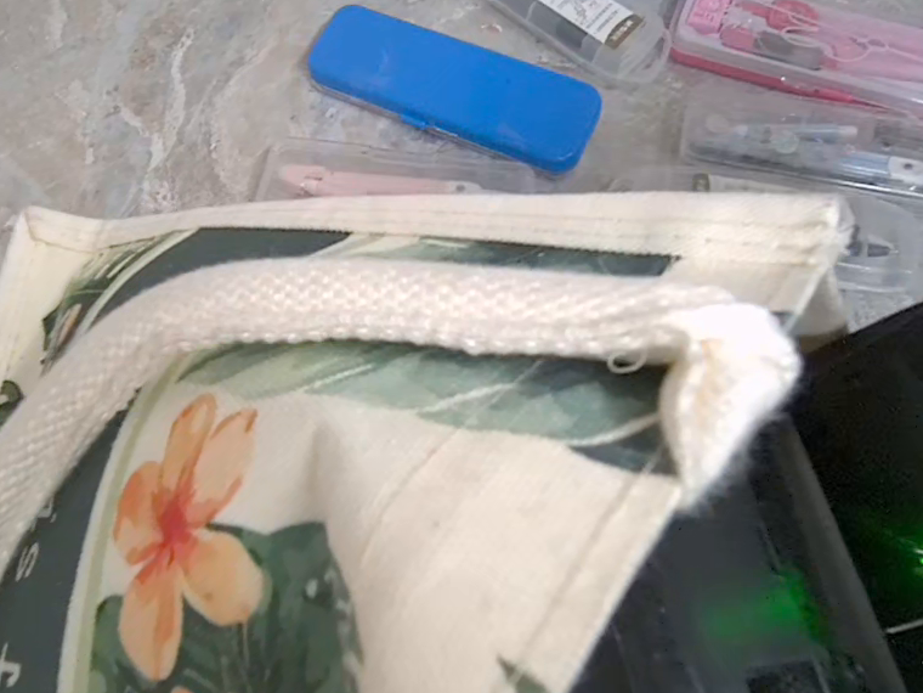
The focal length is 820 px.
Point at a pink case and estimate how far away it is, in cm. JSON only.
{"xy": [749, 33], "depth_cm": 42.7}
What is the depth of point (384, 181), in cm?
42.5
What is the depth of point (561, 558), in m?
0.084
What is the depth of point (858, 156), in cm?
40.0
